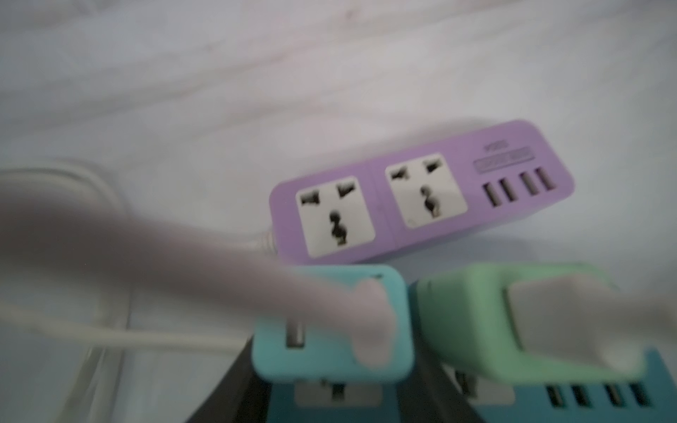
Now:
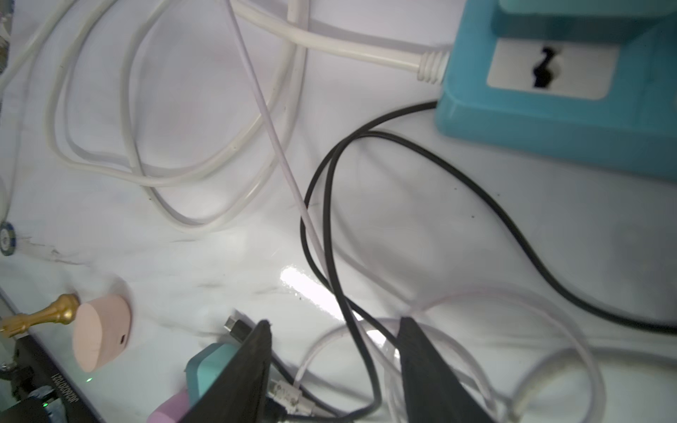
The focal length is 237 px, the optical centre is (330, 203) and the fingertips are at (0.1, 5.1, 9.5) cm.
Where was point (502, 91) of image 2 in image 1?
[308, 409]
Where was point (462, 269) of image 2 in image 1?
out of view
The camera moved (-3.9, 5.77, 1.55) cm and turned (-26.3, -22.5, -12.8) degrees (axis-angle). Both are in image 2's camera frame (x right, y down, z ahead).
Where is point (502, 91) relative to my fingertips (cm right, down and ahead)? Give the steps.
Match in image 1: (308, 409)
Lens distortion: small, but non-square pixels can throw off triangulation
Depth ≈ 8.4 cm
Right of the camera ≈ 6.1 cm
Down from the camera ≈ -3.7 cm
From the fingertips = (right, down, depth) - fingertips = (6.1, -3.7, 8.4) - (0.1, 5.1, 9.5) = (6.0, -8.8, -1.1) cm
Between the fingers? no
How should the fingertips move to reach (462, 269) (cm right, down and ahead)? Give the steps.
Match in image 1: out of view, so can't triangulate
Depth ≈ 12.0 cm
Right of the camera = (x - centre x) × depth / focal length = (462 - 330) × 12.0 / 237 = 6.7 cm
Down from the camera = (y - centre y) × depth / focal length = (269 - 203) × 12.0 / 237 = 3.3 cm
From the fingertips = (right, down, depth) - fingertips = (6.7, 3.3, 12.0) - (0.1, 5.1, 9.5) = (6.6, -1.8, 2.5) cm
Between the fingers? no
